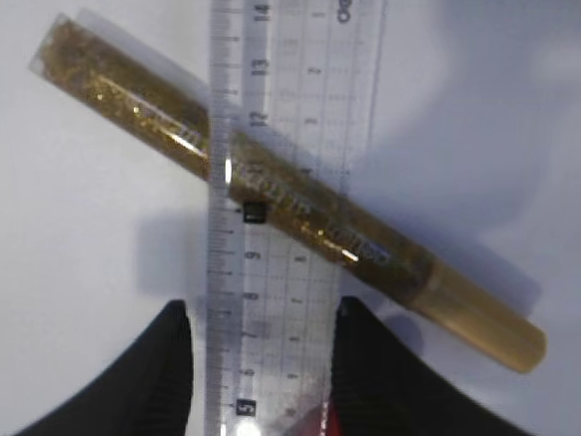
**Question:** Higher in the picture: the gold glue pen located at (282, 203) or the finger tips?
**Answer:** the gold glue pen located at (282, 203)

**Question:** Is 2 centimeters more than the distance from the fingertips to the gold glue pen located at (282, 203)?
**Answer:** no

